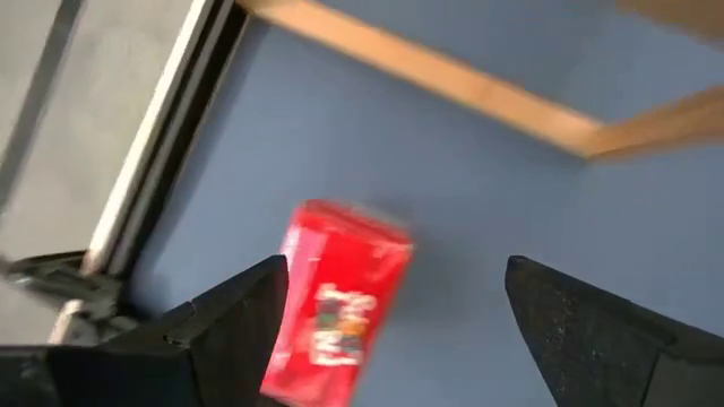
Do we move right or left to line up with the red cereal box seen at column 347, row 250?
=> Left, judging by the image.
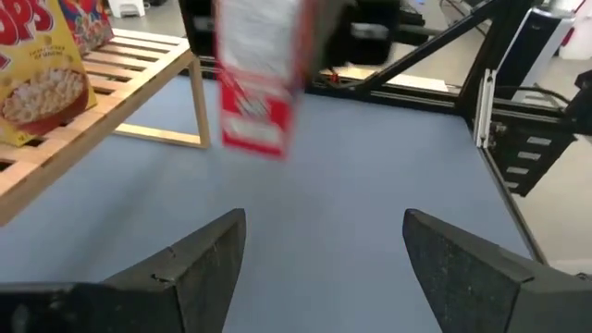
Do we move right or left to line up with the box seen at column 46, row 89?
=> Left, judging by the image.
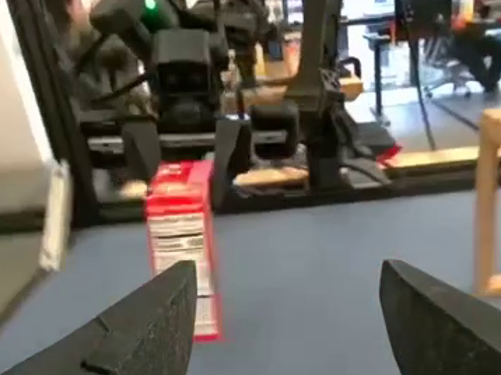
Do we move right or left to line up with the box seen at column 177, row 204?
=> Left, judging by the image.
